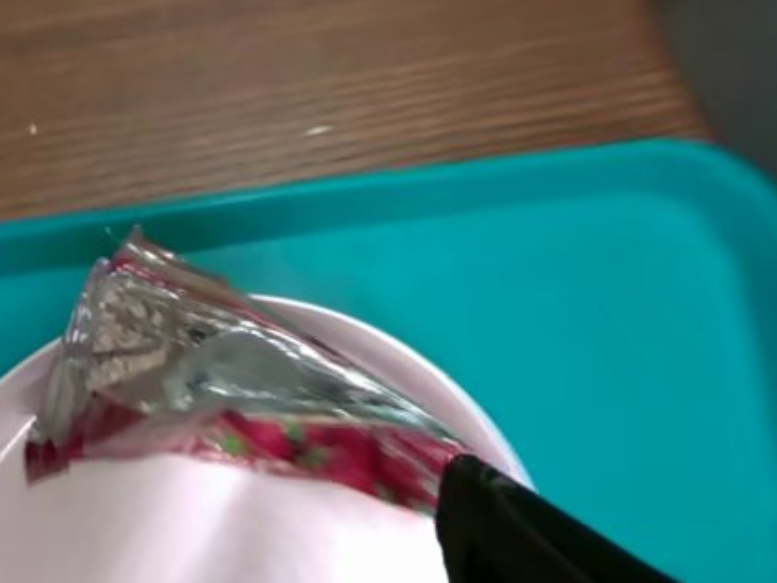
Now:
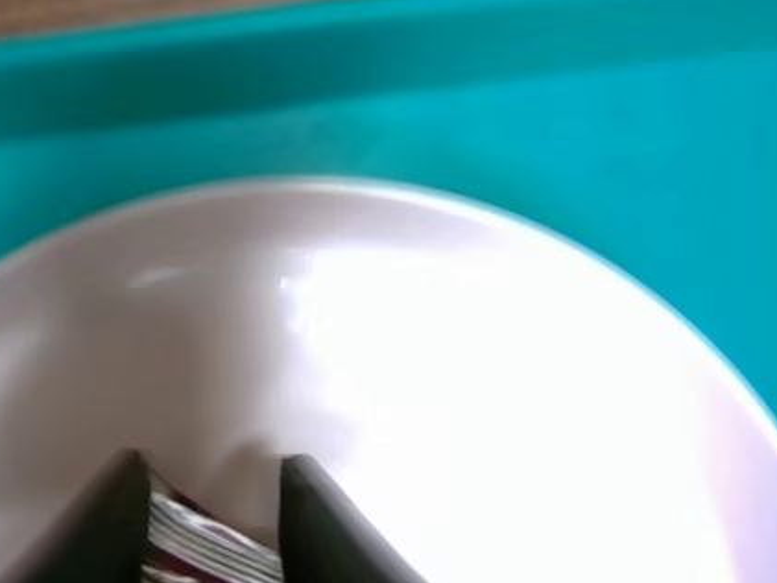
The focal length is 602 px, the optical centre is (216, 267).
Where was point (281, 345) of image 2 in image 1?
hidden
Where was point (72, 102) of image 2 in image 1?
[88, 245]
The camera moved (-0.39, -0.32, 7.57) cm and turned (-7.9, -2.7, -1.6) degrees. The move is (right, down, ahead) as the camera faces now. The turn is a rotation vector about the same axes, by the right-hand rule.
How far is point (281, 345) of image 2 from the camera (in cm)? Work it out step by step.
Same point in image 1: hidden, so can't triangulate
Depth by eye ≈ 11.0 cm
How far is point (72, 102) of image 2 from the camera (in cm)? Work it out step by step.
Same point in image 1: (88, 245)
Lens distortion: small
Corrected for the turn = (88, 245) rotated by (7.9, 2.7, 1.6) degrees = (118, 158)
Disparity in y = 158 - 102 = 56 px
Pixels from centre = 158 - 267 = -109 px
Depth = (focal length * move down - pixels from centre * move ahead) / disparity = (602 * (-0.32) - (-109) * 7.57) / 56 = (-192.64 - (-825.13)) / 56 = 632.49 / 56 = 11.3 cm
